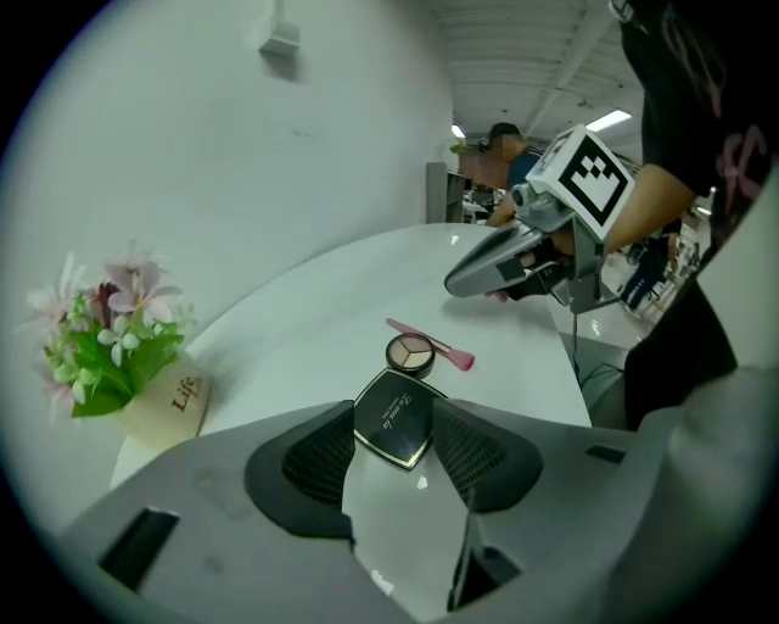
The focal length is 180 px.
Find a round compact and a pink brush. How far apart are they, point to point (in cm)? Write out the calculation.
Round compact: pixel (409, 351), depth ≈ 17.6 cm
Pink brush: pixel (464, 361), depth ≈ 17.2 cm
Gap across the image ≈ 5.5 cm
Depth gap = 17.6 − 17.2 = 0.4 cm
Total distance = √(gap across the image² + depth gap²) = √(5.5² + 0.4²) = 5.5 cm
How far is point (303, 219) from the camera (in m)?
0.408
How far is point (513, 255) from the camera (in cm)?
13.7
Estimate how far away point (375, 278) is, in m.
0.337
